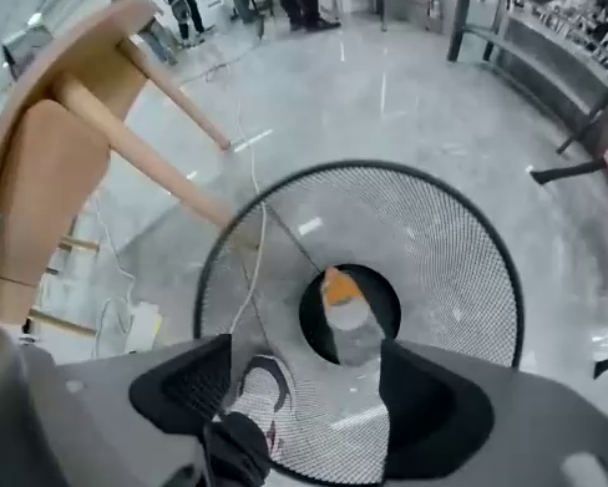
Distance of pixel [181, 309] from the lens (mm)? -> 412 millimeters
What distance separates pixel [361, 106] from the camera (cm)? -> 49.4 centimeters
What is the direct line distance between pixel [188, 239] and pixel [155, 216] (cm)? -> 18.8 centimeters
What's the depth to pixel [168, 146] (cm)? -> 59.3 centimeters
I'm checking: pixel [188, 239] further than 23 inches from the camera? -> no
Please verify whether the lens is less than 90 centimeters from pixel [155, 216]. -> yes
